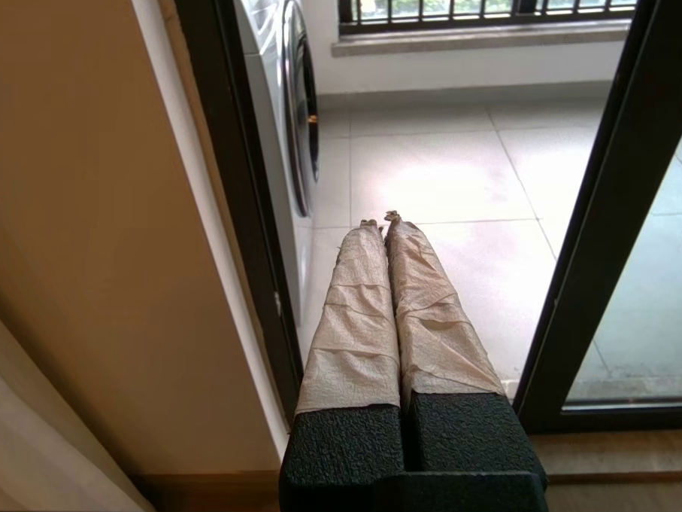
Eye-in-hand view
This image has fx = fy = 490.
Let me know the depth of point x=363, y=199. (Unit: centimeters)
175.5 cm
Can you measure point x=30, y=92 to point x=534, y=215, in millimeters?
1494 mm
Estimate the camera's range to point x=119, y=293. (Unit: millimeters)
610 mm
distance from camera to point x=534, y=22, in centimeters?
210.8 cm
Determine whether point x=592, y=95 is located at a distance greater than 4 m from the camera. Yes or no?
No
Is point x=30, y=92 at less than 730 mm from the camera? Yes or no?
Yes
